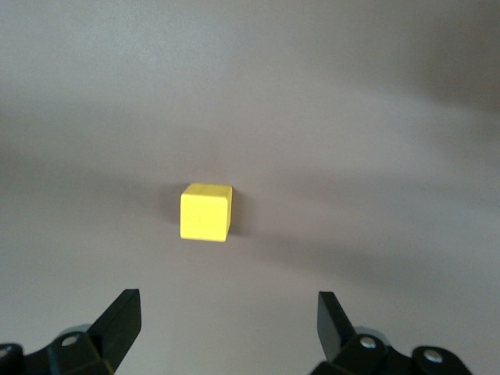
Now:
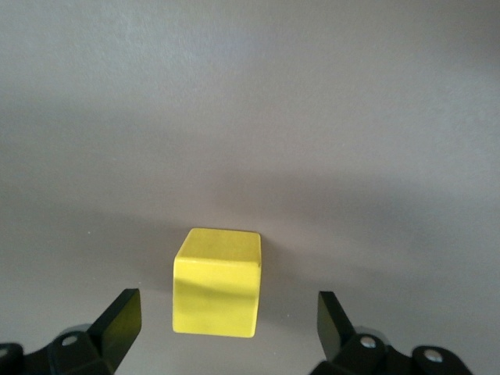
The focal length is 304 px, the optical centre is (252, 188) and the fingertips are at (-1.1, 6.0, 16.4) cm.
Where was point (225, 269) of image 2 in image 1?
[209, 200]
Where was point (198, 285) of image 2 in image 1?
[195, 209]
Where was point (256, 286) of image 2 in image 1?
[227, 209]
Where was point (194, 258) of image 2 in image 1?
[192, 194]
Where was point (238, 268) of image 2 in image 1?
[217, 200]
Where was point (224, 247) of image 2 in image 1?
[210, 190]
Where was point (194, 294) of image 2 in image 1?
[193, 215]
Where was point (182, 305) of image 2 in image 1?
[186, 221]
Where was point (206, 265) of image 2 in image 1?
[200, 198]
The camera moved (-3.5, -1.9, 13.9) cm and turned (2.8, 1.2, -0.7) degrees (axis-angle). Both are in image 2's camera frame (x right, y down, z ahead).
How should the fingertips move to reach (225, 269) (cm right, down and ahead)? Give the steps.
In image 1: (209, 200)
Lens distortion: small
With the camera's turn undone = (209, 200) rotated by (-2.8, -1.2, 0.7) degrees = (202, 214)
Disparity in y = 214 - 269 = -55 px
Pixels from centre = 214 - 188 = 26 px
Depth = (focal length × move down - pixels from centre × move ahead) / disparity = (304 × (-1.9) - 26 × 13.9) / (-55) = (-577.6 - 361.4) / (-55) = -939 / (-55) = 17.1 cm
Right of the camera = (x - centre x) × depth / focal length = (225 - 252) × 17.1 / 304 = -1.5 cm
Down from the camera = (y - centre y) × depth / focal length = (269 - 188) × 17.1 / 304 = 4.6 cm
Offset = (right, down, depth) - fingertips = (-1.5, 4.6, 17.1) - (-1.1, 6.0, 16.4) = (-0.4, -1.4, 0.7) cm
Between the fingers? maybe
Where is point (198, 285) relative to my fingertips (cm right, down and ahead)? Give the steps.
In image 1: (195, 209)
Lens distortion: small
With the camera's turn undone = (195, 209) rotated by (-2.8, -1.2, 0.7) degrees = (188, 223)
Disparity in y = 223 - 285 = -62 px
Pixels from centre = 223 - 188 = 35 px
Depth = (focal length × move down - pixels from centre × move ahead) / disparity = (304 × (-1.9) - 35 × 13.9) / (-62) = (-577.6 - 486.5) / (-62) = -1064.1 / (-62) = 17.2 cm
Right of the camera = (x - centre x) × depth / focal length = (198 - 252) × 17.2 / 304 = -3.1 cm
Down from the camera = (y - centre y) × depth / focal length = (285 - 188) × 17.2 / 304 = 5.5 cm
Offset = (right, down, depth) - fingertips = (-3.1, 5.5, 17.2) - (-1.1, 6.0, 16.4) = (-2.0, -0.5, 0.8) cm
Between the fingers? maybe
